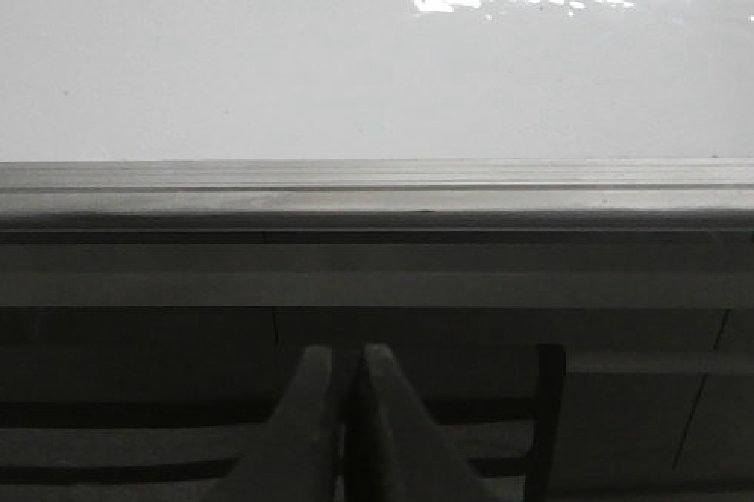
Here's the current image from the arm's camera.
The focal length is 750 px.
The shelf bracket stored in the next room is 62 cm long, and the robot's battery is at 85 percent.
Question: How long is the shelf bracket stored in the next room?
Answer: The shelf bracket is 62 cm long.

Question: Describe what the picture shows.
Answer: A glossy white surface with a grey metallic-looking edge fills the top of the view, with a dark area below it containing dark bars and two tapered gripper fingers in front.

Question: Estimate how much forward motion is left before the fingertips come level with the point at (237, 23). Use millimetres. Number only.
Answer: 165

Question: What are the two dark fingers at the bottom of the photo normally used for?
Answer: They are normally used for gripping and holding objects.

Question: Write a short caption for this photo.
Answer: A gripper's two dark fingers point toward a glossy white surface with a metallic edge.

